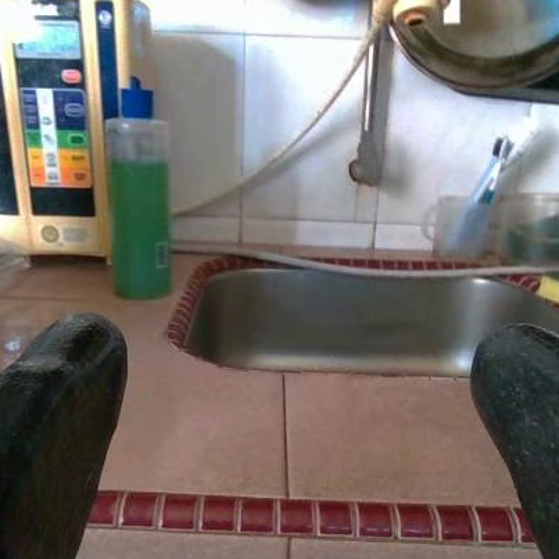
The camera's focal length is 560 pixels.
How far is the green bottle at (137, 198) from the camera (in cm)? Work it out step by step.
Real size ≈ 16.4 cm
Edges: (137, 118), (139, 298)
Apparent size = √((139 - 137)² + (298 - 118)²) = 180 px
Distance from the camera = focal length × real size / apparent size = 560 × 16.4 / 180 = 51.0 cm
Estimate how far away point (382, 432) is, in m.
0.339
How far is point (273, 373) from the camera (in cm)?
40.6
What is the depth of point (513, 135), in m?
0.662
